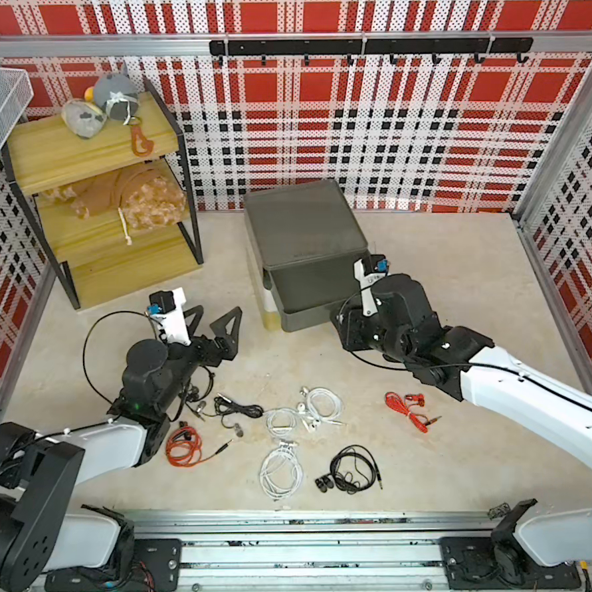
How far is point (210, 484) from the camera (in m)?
0.838
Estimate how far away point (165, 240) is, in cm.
118.3
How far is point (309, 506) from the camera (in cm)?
81.4
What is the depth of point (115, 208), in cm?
94.7
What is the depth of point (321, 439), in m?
0.883
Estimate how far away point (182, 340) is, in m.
0.777
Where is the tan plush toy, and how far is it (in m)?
(143, 198), 0.898 m
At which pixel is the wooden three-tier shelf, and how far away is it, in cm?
(111, 212), 95.5 cm
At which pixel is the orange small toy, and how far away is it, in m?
(141, 145), 0.874 m
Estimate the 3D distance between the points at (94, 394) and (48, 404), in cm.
32.2
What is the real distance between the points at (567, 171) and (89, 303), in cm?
111.5
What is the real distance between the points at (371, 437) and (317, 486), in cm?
13.6
